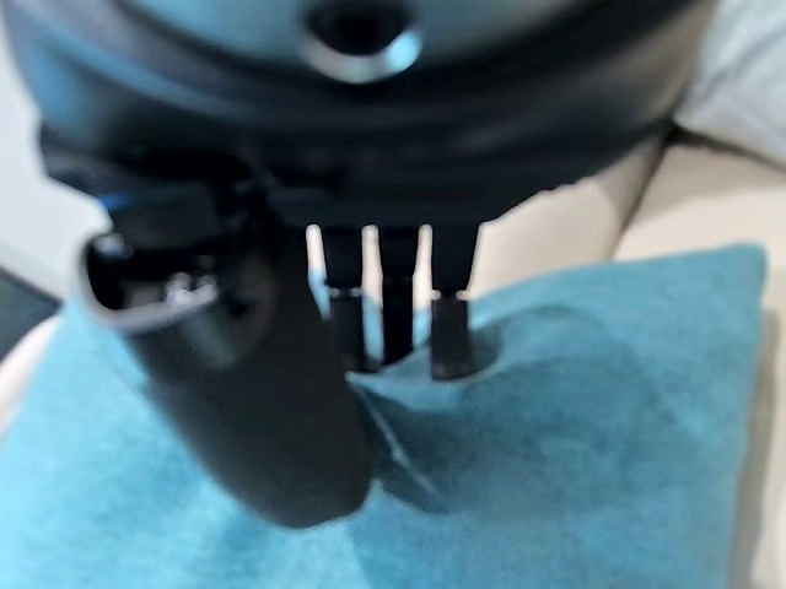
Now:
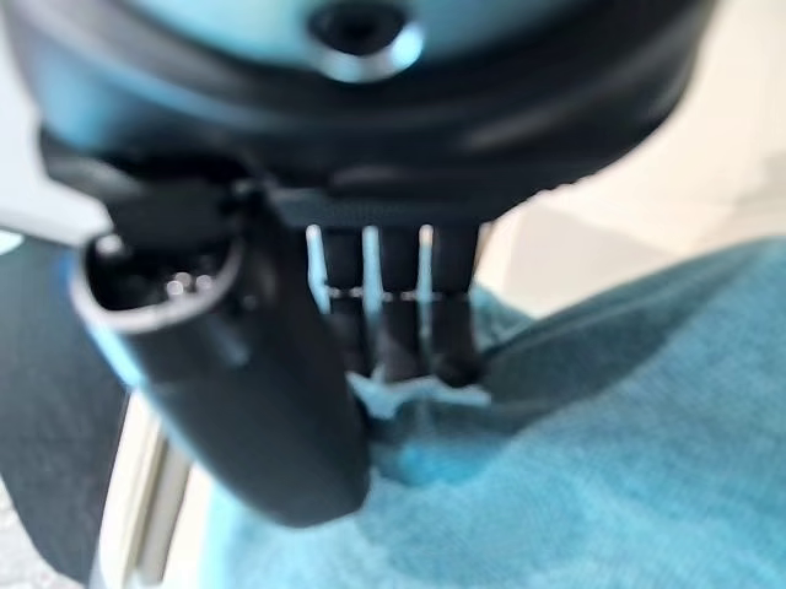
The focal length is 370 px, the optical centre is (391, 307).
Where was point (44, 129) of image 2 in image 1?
on the gripper
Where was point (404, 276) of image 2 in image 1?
moved
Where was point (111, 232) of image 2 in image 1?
on the gripper
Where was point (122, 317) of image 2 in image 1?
on the gripper
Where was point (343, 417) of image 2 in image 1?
on the gripper
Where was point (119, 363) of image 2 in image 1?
on the gripper
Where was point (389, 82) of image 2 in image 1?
on the gripper
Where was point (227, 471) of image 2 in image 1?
on the gripper
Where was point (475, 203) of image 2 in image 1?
on the gripper
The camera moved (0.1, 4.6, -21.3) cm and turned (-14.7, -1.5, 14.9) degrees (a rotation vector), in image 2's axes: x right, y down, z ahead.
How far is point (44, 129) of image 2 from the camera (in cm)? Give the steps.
In image 1: it moves with the camera, so can't triangulate
Depth by eye ≈ 4.9 cm
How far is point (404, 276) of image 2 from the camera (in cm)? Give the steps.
In image 1: it moved, so can't triangulate
Depth by eye ≈ 12.6 cm
